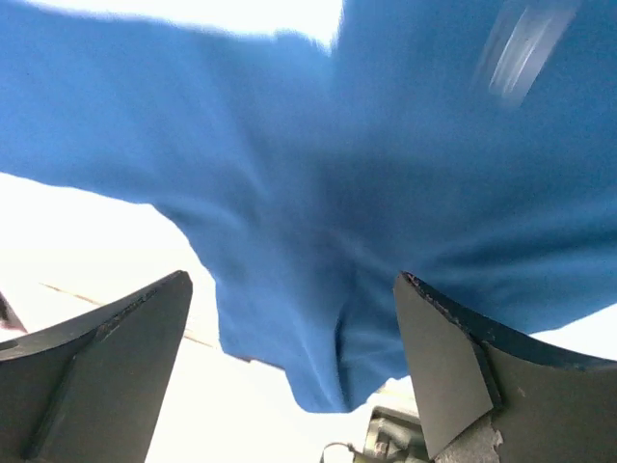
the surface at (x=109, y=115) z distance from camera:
8 in
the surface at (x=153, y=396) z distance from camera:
4 in
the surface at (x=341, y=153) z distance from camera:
6 in
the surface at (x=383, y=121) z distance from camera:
6 in
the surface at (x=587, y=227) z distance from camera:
6 in
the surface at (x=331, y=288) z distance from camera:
8 in
